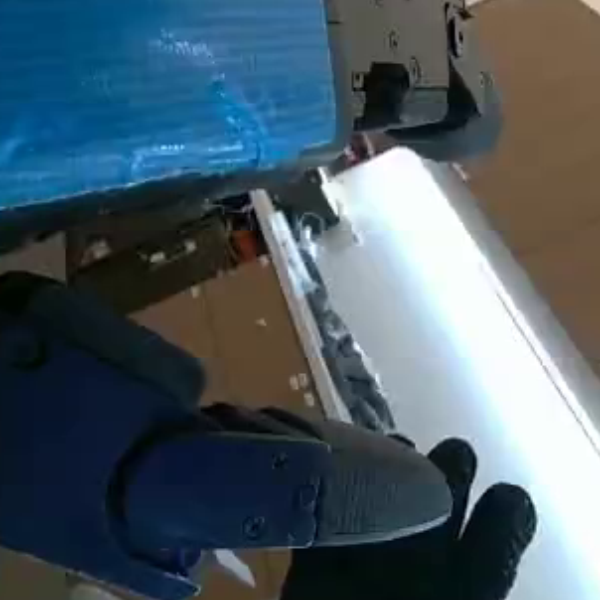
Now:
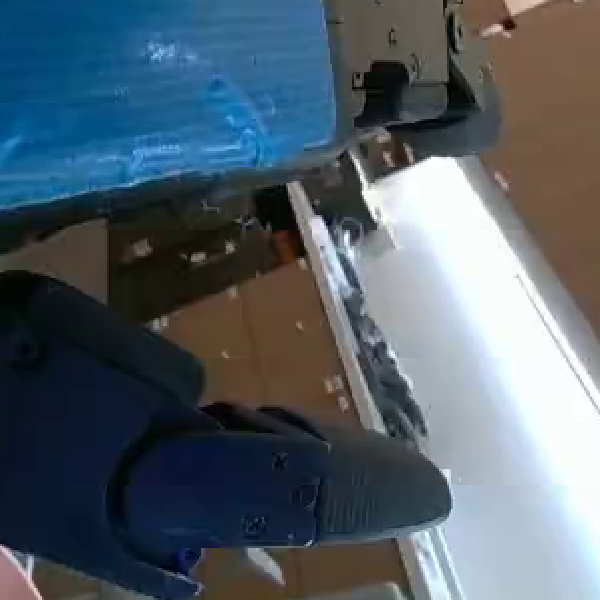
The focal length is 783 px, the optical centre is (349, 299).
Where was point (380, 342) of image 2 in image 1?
[345, 337]
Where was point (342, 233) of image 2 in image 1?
[304, 229]
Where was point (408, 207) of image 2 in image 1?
[369, 201]
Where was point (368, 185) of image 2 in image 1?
[328, 180]
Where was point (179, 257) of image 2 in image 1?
[139, 257]
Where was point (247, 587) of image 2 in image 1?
[216, 590]
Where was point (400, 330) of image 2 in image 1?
[365, 325]
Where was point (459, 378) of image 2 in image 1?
[426, 370]
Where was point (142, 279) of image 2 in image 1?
[101, 279]
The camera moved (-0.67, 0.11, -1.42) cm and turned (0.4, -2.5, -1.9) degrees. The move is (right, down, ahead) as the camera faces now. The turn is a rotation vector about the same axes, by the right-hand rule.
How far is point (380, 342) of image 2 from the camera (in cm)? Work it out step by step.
Match in image 1: (345, 337)
Lens distortion: small
Without the rotation = (345, 337) rotated by (-0.4, 2.5, 1.9) degrees = (378, 343)
Shift in x = 378 − 380 = -2 px, too small to triangulate
Depth ≈ 261.9 cm
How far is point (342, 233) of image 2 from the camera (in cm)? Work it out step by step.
Match in image 1: (304, 229)
Lens distortion: small
Without the rotation = (304, 229) rotated by (-0.4, 2.5, 1.9) degrees = (340, 234)
Shift in x = 340 − 342 = -2 px, too small to triangulate
Depth ≈ 310.4 cm
